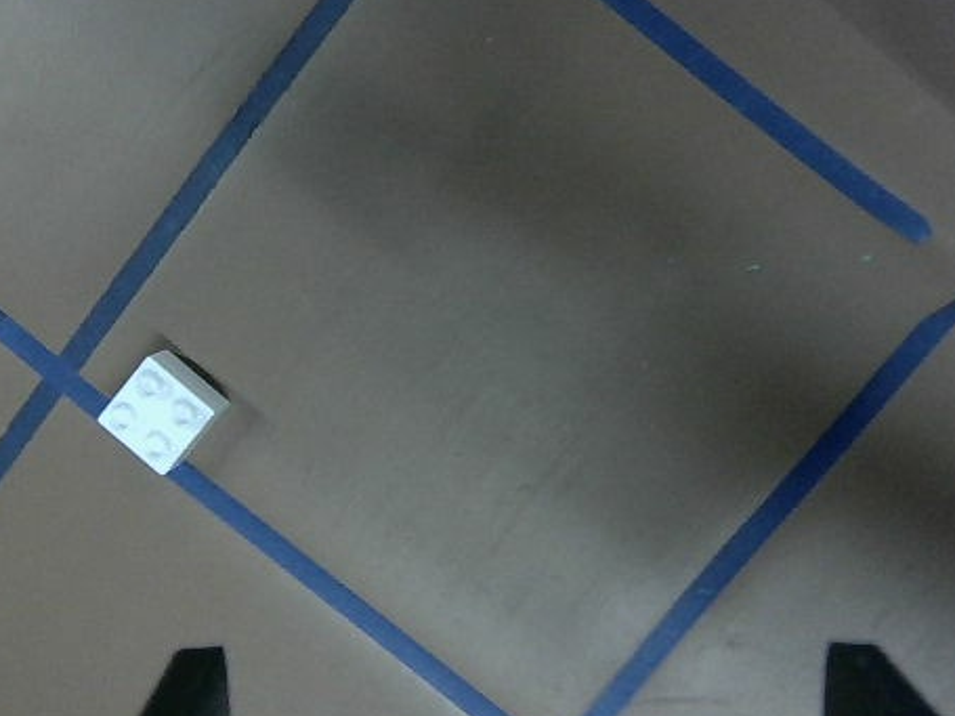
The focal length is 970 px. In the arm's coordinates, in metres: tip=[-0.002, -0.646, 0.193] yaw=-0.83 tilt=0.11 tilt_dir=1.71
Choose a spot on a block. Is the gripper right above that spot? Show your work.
Block: pixel (166, 406)
Where the gripper would land: (541, 436)
Error right in the image ~ -0.134 m
Error up in the image ~ 0.015 m
Image right, in the arm's axes = (cos(yaw), sin(yaw)) = (cos(-0.83), sin(-0.83)) = (0.675, -0.738)
Image up, in the arm's axes = (-sin(yaw), cos(yaw)) = (0.738, 0.675)
Move = error right * image right + error up * image up = -0.134 * (0.675, -0.738) + 0.015 * (0.738, 0.675) = (-0.079, 0.109) m
Goal = tip + move = (-0.002, -0.646) + (-0.079, 0.109) = (-0.081, -0.537) m
Distance to move = sqrt((-0.079)**2 + 0.109**2) = 0.135 m
Lined up (within 0.02 m)? 0.135 >= 0.02, so no
